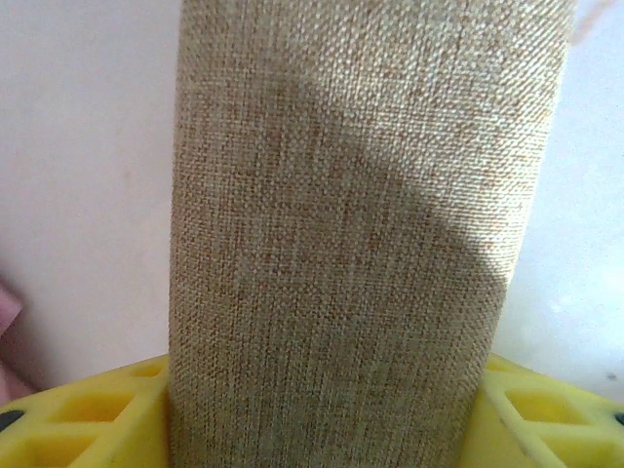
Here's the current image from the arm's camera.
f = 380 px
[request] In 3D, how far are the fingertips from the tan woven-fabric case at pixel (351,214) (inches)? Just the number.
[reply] 2.0
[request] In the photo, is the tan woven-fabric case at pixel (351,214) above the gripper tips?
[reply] yes
